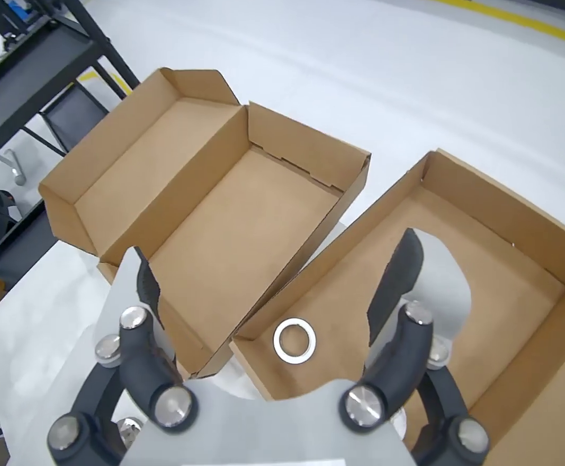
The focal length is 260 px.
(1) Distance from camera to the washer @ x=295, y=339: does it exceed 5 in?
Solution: yes
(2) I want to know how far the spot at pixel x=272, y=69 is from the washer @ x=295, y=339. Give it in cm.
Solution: about 142.0 cm
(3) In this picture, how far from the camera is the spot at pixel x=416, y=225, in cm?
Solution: about 32.5 cm
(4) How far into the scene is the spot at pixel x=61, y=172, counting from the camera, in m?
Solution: about 0.419 m
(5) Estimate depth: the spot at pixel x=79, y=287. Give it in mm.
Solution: about 410 mm
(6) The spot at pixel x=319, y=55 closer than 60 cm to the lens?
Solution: no
